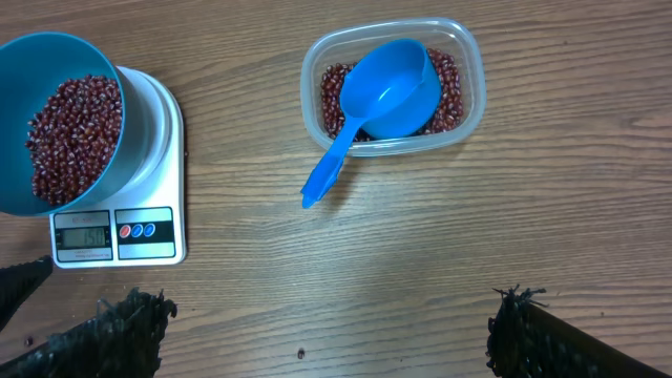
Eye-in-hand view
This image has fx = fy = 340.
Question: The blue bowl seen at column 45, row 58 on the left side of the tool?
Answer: yes

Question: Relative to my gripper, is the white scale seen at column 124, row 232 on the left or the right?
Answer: Hmm, left.

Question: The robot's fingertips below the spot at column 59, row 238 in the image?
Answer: Yes.

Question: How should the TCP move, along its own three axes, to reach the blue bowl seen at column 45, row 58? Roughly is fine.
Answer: Move 28 cm left, 5 cm up and 28 cm forward.

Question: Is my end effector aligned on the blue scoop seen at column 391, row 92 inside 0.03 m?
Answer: no

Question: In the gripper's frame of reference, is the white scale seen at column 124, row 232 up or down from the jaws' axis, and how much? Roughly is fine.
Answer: The gripper should go 13 cm down.

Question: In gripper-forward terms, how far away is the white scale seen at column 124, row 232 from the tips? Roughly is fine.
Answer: The white scale seen at column 124, row 232 is 24 cm ahead.

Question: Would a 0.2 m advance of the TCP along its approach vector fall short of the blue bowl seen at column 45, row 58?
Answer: yes

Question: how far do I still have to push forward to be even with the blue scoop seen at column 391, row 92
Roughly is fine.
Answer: Looks like 28 cm.

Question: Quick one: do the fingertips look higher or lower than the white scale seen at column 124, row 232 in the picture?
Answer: In the picture, the fingertips appear lower than the white scale seen at column 124, row 232.

